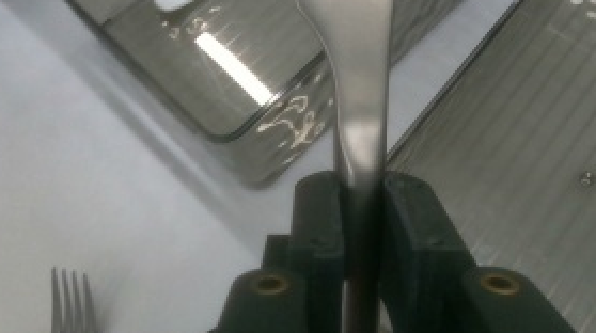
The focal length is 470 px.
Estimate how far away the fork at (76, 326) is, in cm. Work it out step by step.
True size ≈ 2.2 cm
Edge pixels: (52, 325), (95, 328)
Size in the image = √((95 - 52)² + (328 - 325)²) = 43 px
Distance from the camera = focal length × true size / size in the image = 470 × 2.2 / 43 = 24.0 cm
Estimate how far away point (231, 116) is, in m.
0.262
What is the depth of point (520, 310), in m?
0.061
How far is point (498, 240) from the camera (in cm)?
23.4
